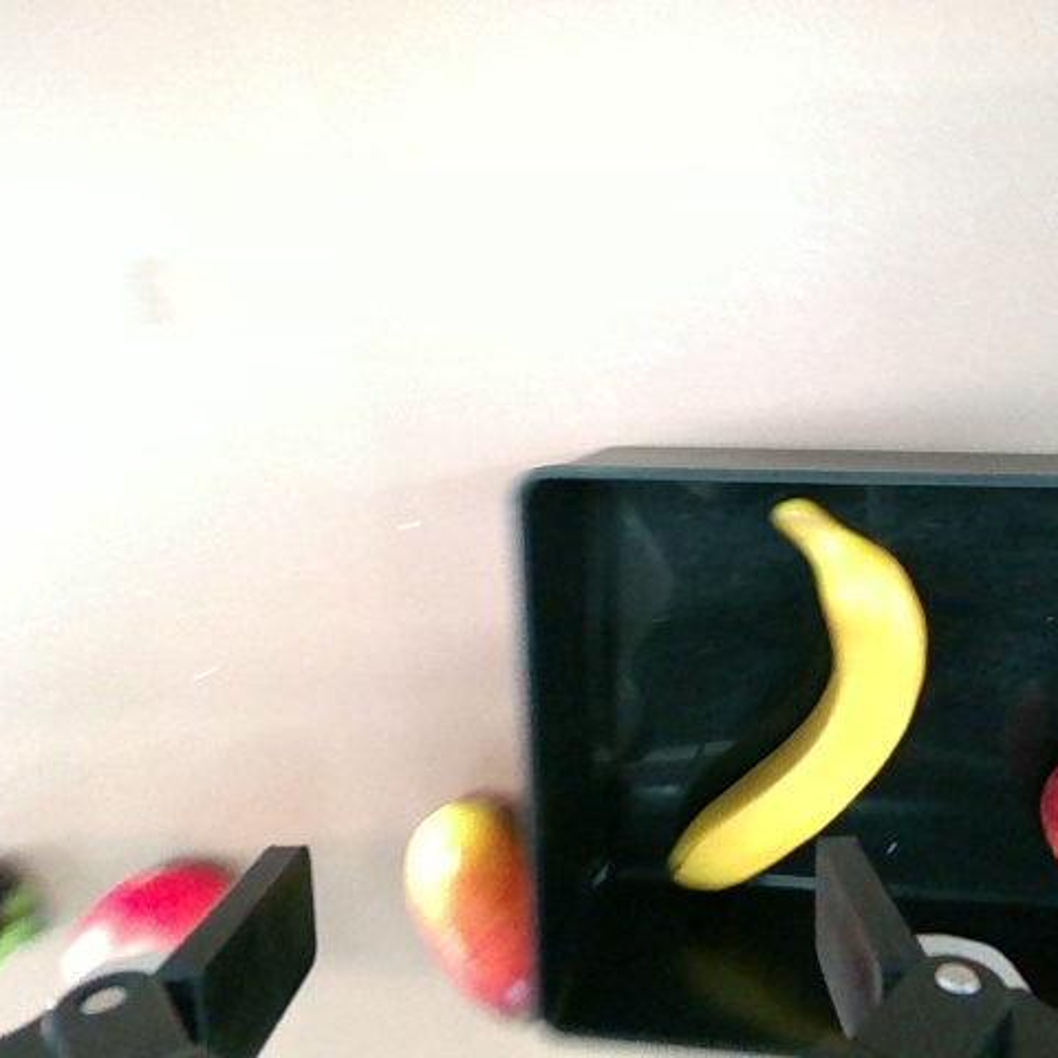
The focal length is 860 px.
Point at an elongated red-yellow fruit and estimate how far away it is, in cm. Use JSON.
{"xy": [472, 900], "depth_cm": 40.2}
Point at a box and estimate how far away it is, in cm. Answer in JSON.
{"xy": [574, 728], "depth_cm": 37.6}
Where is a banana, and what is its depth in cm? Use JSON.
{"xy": [829, 706], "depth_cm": 37.4}
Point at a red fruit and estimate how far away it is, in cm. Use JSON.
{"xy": [144, 918], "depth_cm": 42.7}
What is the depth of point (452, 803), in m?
0.420
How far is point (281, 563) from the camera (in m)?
0.421
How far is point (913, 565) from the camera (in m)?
0.380
